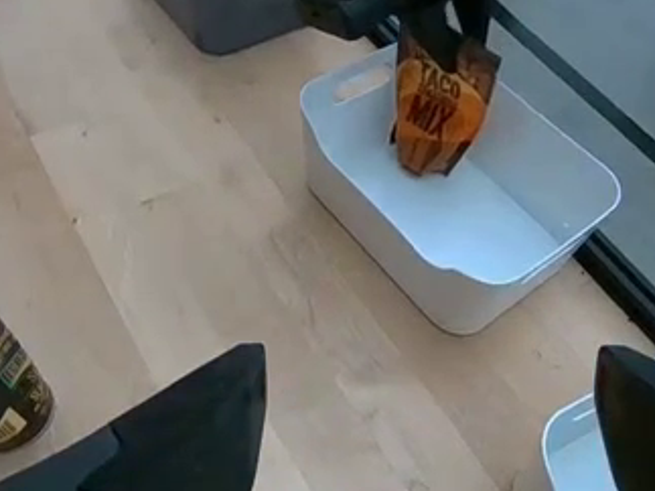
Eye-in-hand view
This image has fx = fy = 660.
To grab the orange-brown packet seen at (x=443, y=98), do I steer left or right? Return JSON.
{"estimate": "right"}

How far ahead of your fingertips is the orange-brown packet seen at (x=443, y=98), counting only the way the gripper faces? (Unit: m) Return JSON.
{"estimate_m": 0.36}

